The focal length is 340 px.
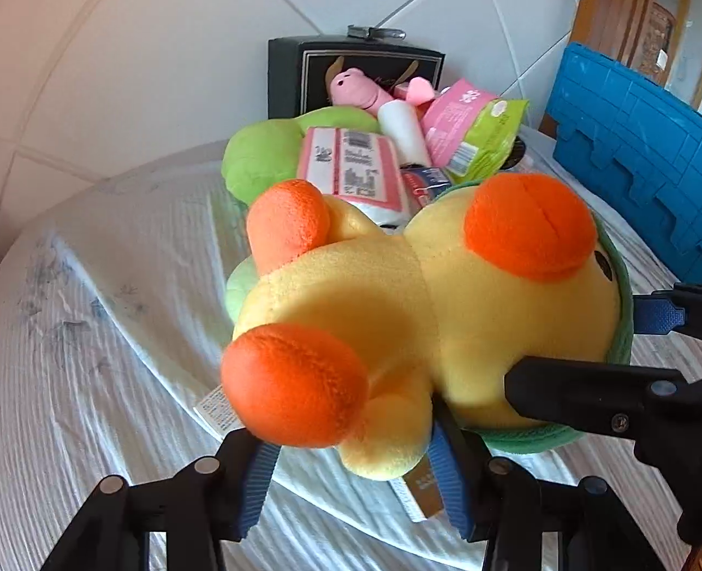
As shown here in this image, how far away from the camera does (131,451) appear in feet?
0.626

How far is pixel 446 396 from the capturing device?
10.6 cm

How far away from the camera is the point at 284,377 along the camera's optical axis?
0.074 metres

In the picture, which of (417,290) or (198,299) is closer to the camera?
(417,290)

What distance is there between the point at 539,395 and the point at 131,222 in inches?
17.51

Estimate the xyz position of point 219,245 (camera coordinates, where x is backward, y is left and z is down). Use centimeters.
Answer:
(-34.3, 14.2, -4.6)

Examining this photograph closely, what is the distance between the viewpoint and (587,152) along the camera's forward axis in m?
0.539

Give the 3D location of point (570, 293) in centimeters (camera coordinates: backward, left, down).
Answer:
(-10.0, -7.7, 0.1)

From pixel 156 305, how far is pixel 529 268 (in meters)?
0.305

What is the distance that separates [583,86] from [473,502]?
76.9 cm

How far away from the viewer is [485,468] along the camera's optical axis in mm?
73

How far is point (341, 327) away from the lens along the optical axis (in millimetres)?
98

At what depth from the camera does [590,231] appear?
0.306ft

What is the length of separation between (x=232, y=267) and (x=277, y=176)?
0.102m

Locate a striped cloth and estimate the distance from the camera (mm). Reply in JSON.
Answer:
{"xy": [79, 411], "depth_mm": 200}

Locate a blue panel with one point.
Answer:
(652, 181)

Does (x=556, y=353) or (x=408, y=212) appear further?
(x=408, y=212)

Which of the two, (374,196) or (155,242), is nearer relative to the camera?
(374,196)

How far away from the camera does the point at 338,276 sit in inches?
4.16
